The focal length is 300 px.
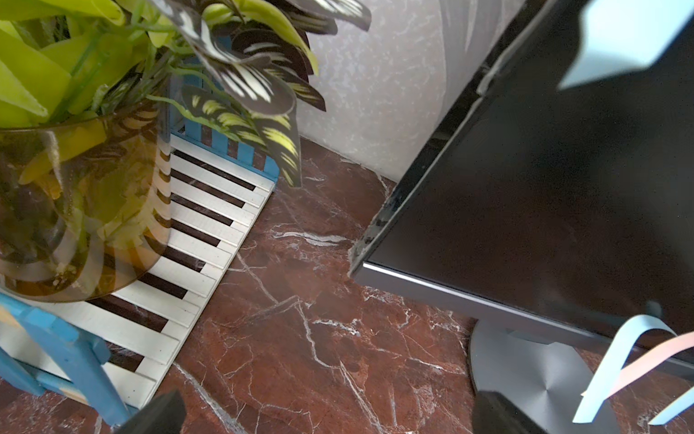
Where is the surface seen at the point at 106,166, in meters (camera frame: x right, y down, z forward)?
(-0.155, -0.030, 0.188)

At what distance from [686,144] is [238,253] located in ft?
1.099

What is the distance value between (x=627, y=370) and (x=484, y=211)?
164mm

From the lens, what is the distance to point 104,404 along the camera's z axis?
6.64 inches

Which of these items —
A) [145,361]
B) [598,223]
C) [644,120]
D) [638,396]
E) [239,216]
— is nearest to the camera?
[644,120]

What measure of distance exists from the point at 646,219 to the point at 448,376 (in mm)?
280

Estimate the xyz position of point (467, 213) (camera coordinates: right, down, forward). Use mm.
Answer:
(46, -1, 122)

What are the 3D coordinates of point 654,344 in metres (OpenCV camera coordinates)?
(0.176, 0.070, 0.184)

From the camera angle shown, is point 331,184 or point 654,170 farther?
point 331,184

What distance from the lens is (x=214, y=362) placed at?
0.262 metres

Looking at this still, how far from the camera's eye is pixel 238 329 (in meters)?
0.288

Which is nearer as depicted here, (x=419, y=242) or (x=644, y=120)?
(x=644, y=120)

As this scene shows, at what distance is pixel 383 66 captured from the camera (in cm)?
47.3

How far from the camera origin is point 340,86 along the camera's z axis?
0.502 m

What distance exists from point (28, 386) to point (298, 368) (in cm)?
20.0

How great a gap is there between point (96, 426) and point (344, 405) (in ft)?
0.651

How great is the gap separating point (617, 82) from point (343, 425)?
0.291 metres

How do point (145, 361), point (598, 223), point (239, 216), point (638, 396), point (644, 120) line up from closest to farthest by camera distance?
1. point (644, 120)
2. point (598, 223)
3. point (145, 361)
4. point (239, 216)
5. point (638, 396)

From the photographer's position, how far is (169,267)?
0.931ft

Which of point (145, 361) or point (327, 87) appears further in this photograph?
point (327, 87)

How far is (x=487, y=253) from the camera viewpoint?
0.139 meters

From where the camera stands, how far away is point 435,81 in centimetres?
47.3

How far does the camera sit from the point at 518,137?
0.327 ft
